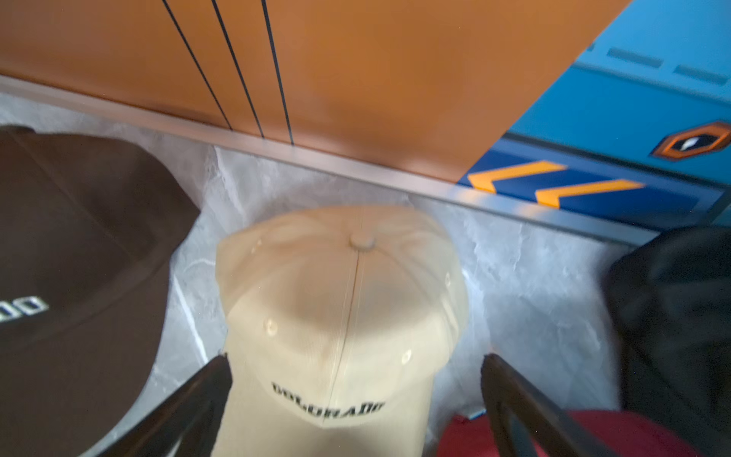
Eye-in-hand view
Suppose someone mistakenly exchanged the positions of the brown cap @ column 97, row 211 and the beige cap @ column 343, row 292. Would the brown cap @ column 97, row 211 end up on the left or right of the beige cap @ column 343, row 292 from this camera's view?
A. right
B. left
A
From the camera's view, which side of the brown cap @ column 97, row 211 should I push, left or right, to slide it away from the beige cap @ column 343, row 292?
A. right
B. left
A
